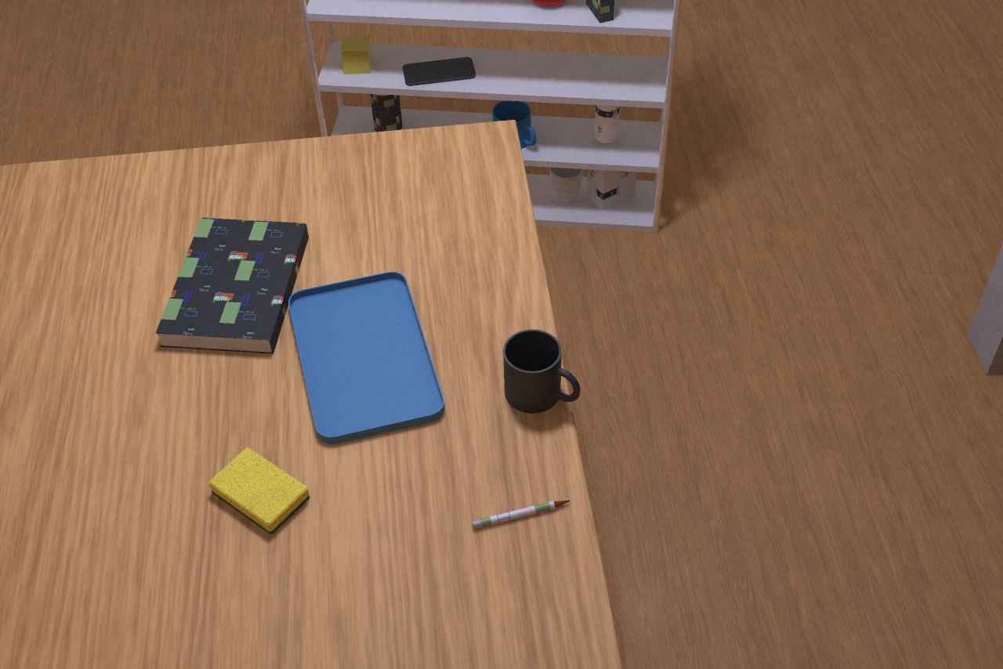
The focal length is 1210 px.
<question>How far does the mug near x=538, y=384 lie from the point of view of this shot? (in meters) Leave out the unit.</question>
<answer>1.62</answer>
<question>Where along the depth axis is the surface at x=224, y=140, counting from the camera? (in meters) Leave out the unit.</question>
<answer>3.11</answer>
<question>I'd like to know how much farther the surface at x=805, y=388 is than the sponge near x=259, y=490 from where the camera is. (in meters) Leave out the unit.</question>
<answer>0.95</answer>
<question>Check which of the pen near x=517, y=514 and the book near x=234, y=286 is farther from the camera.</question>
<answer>book</answer>
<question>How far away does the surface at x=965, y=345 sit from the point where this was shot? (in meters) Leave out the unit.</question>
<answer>2.59</answer>
